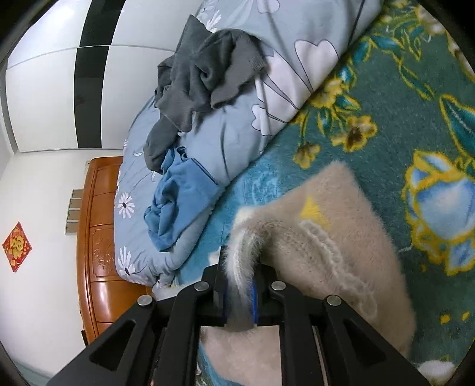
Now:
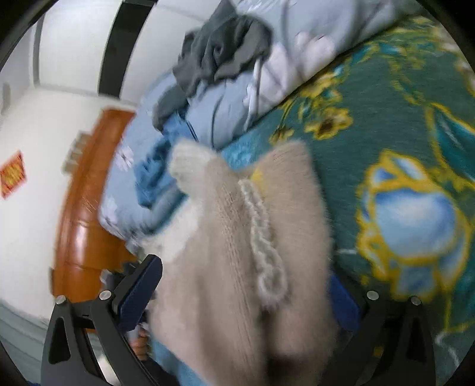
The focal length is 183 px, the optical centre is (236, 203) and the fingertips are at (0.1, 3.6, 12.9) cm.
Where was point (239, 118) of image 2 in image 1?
[252, 144]
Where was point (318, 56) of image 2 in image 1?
[323, 63]
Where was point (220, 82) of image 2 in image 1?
[217, 109]
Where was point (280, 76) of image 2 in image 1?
[287, 91]
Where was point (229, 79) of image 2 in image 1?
[227, 103]
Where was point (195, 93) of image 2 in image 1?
[191, 126]
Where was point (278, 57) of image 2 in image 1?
[281, 71]
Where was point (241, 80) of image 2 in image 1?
[243, 103]
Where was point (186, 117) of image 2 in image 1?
[188, 154]
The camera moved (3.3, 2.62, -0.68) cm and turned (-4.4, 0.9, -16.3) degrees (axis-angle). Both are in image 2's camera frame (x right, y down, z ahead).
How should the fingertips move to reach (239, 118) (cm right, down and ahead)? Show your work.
Match in image 1: (252, 144)
Lens distortion: small
With the camera's turn undone = (252, 144) rotated by (4.4, -0.9, 16.3) degrees = (268, 135)
Parallax in x = 268 - 239 = 29 px
Pixels from centre = 268 - 236 = 32 px
Depth = (focal length * move right - pixels from centre * move ahead) / parallax = (183 * 3.3 - 32 * (-0.68)) / 29 = (603.9 - (-21.76)) / 29 = 625.66 / 29 = 21.6 cm
Right of the camera: about 0.3 cm
Down from the camera: about -10.8 cm
From the fingertips = (right, down, depth) - fingertips = (0.3, -10.8, 21.6) - (0.1, 3.6, 12.9) = (0.2, -14.4, 8.7) cm
Between the fingers? no
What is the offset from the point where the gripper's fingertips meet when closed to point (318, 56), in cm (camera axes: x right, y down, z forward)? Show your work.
Match in image 1: (323, 63)
Lens distortion: too large to triangulate
Depth by eye: about 11.1 cm
Right of the camera: about 7.3 cm
Down from the camera: about -13.1 cm
From the fingertips = (right, down, depth) - fingertips = (7.3, -13.1, 11.1) - (0.1, 3.6, 12.9) = (7.2, -16.7, -1.8) cm
Between the fingers? no
